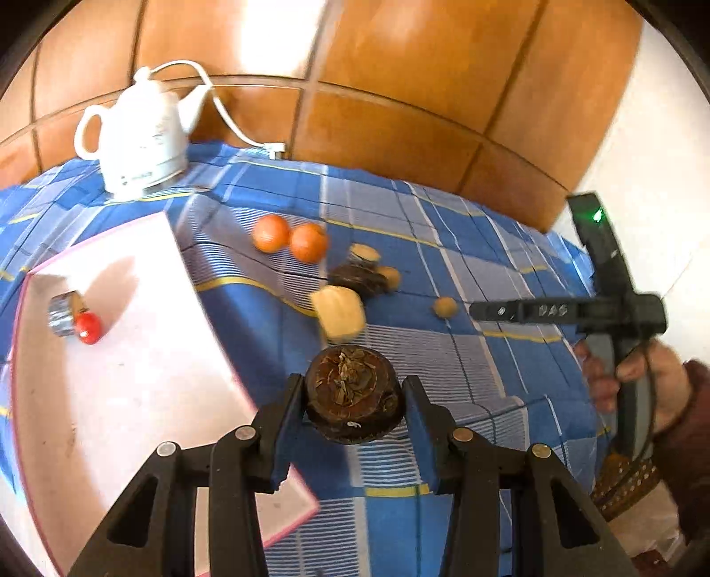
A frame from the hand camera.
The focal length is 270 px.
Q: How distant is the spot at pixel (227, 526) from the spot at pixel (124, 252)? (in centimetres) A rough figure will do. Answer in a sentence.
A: The vector from the spot at pixel (124, 252) to the spot at pixel (227, 526) has a length of 29cm.
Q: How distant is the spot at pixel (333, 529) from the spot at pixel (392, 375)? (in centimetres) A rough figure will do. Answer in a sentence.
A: The vector from the spot at pixel (392, 375) to the spot at pixel (333, 529) has a length of 11cm.
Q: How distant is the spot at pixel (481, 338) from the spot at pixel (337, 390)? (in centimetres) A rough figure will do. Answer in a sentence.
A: The vector from the spot at pixel (337, 390) to the spot at pixel (481, 338) has a length of 22cm.
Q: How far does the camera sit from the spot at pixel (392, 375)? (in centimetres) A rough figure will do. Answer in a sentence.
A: In camera coordinates, the spot at pixel (392, 375) has a depth of 11cm.
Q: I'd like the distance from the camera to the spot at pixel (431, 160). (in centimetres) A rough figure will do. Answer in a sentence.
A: The spot at pixel (431, 160) appears at a camera distance of 51cm.
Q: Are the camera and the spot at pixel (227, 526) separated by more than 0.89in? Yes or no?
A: yes
